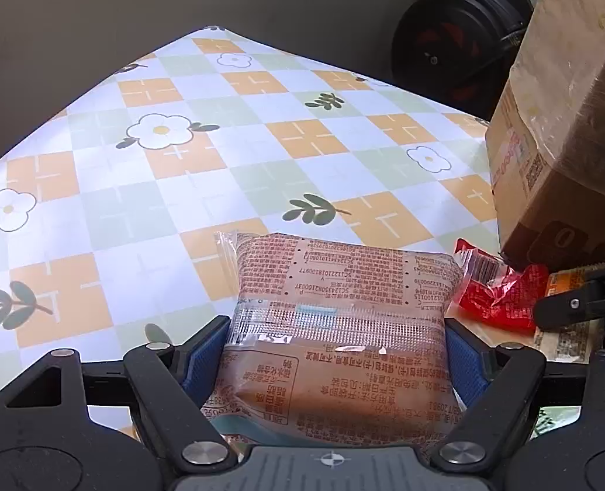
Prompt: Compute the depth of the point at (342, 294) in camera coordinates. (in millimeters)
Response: 138 mm

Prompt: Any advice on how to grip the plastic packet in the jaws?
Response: Gently, without crushing or tearing it

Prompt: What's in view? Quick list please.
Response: Plastic packet, red wrapper, cardboard box, tablecloth, gripper jaws

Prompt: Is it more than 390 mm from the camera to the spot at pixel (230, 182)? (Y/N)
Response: N

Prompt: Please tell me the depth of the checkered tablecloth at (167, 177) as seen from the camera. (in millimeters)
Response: 292 mm

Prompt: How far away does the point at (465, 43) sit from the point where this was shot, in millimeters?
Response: 1111 mm

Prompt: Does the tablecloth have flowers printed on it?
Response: Yes, there are white flowers on it.

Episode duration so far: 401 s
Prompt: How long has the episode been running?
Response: It has been running for 401 s.

